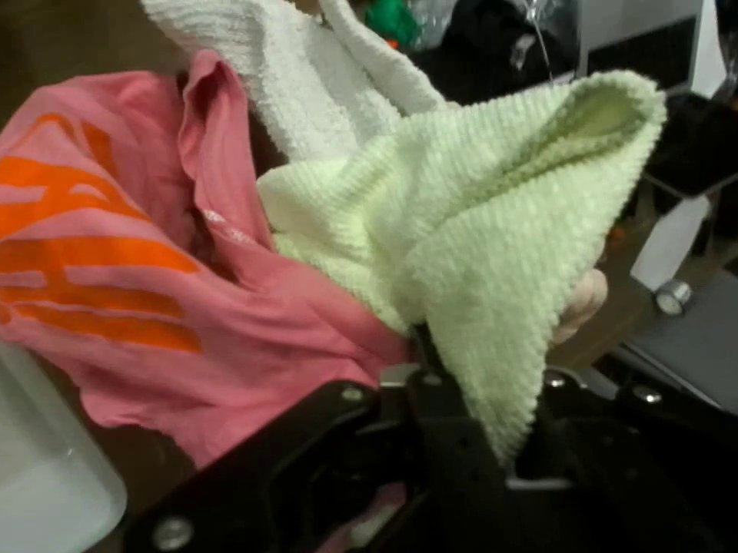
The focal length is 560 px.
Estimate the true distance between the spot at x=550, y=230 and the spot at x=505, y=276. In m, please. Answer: Roughly 0.014m.
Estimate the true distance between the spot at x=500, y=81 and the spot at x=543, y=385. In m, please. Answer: Roughly 0.554m.
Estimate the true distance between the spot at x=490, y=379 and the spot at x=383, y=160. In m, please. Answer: Roughly 0.067m.
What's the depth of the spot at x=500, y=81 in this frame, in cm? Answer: The spot at x=500, y=81 sits about 61.7cm away.
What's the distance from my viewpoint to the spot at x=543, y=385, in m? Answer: The camera is 0.126m from the spot at x=543, y=385.
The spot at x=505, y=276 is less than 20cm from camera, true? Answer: yes
